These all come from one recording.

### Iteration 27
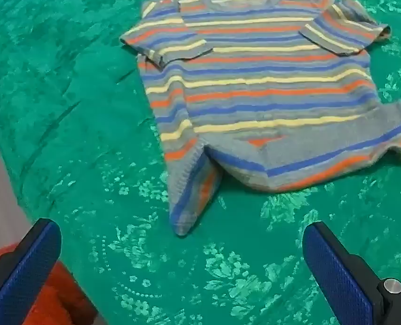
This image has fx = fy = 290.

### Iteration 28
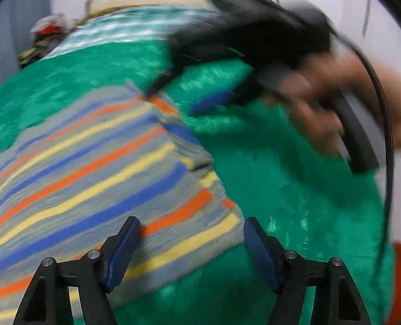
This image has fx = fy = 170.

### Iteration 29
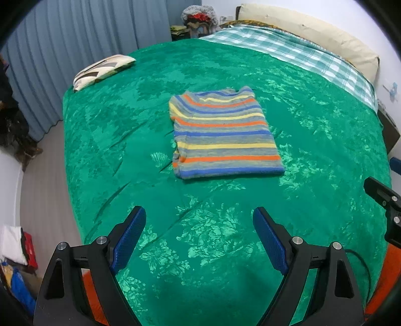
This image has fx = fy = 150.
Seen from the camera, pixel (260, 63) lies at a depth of 57.4 cm.
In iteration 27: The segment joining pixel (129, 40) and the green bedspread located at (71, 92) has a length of 11.7 cm.
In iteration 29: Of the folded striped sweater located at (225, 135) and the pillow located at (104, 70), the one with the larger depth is the pillow.
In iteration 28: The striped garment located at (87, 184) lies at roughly 12.4 cm from the camera.
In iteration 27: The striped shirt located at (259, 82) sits 35.7 cm from the camera.
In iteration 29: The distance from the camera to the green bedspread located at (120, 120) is 32.8 cm.
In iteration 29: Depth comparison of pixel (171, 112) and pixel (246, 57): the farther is pixel (246, 57).
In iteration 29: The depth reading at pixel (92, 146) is 28.0 cm.
